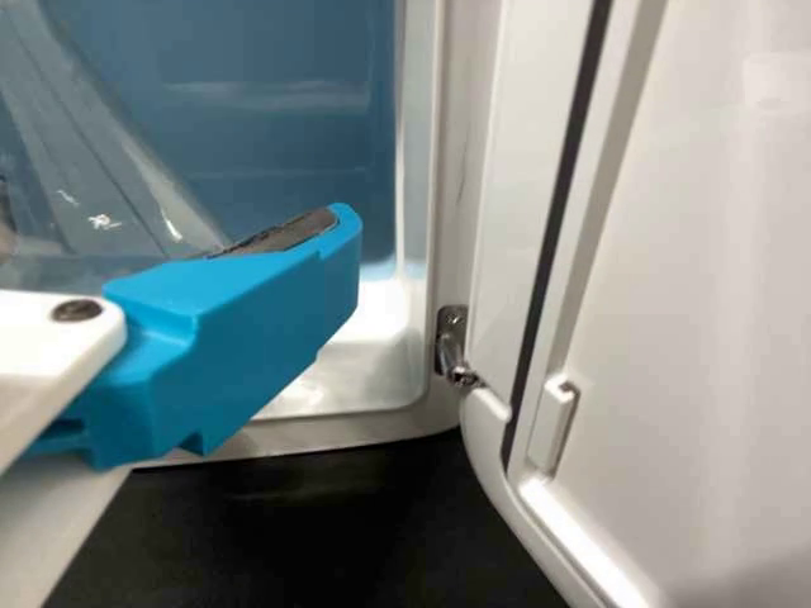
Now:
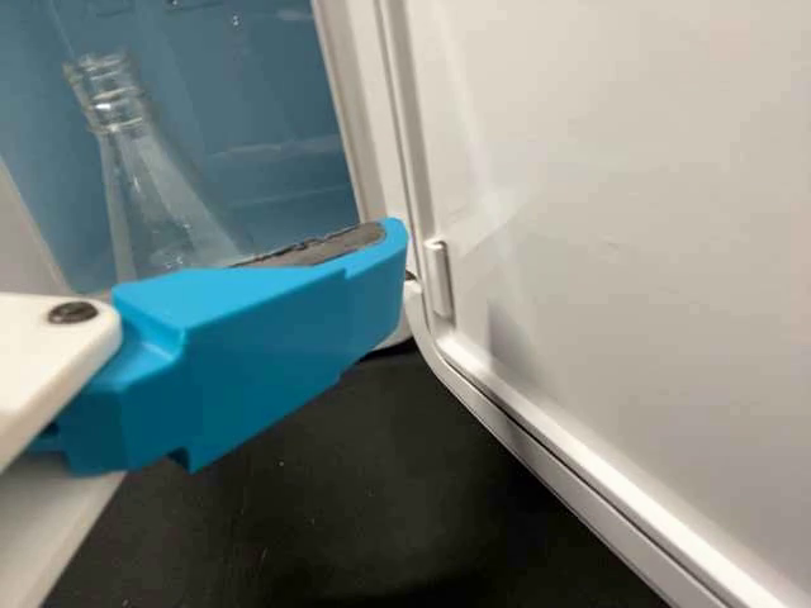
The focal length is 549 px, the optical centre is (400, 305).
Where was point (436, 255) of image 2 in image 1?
[562, 406]
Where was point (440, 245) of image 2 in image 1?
[571, 392]
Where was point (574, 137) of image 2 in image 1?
out of view
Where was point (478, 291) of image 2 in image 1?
[625, 476]
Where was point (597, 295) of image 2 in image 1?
out of view
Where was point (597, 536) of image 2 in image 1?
out of view
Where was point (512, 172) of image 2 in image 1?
[809, 407]
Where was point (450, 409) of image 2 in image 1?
[513, 556]
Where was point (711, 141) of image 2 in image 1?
out of view
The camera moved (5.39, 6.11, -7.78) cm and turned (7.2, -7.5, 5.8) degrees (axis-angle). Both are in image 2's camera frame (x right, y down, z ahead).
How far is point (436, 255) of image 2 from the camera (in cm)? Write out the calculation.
Match in image 1: (562, 406)
Lens distortion: small
Corrected for the turn = (562, 406) rotated by (-7.2, 7.5, -5.8) degrees = (664, 464)
Parallax in x = 664 − 436 = 228 px
Pixels from centre = 664 − 400 = 264 px
Depth = (focal length × move right − pixels from centre × move ahead) ÷ parallax = (549 × 5.39 − 264 × (-7.78)) ÷ 228 = (2959.11 − (-2053.92)) ÷ 228 = 5013.03 ÷ 228 = 22.0 cm
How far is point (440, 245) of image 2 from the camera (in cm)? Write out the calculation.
Match in image 1: (571, 392)
Lens distortion: small
Corrected for the turn = (571, 392) rotated by (-7.2, 7.5, -5.8) degrees = (672, 448)
Parallax in x = 672 − 440 = 232 px
Pixels from centre = 672 − 400 = 272 px
Depth = (focal length × move right − pixels from centre × move ahead) ÷ parallax = (549 × 5.39 − 272 × (-7.78)) ÷ 232 = (2959.11 − (-2116.16)) ÷ 232 = 5075.27 ÷ 232 = 21.9 cm
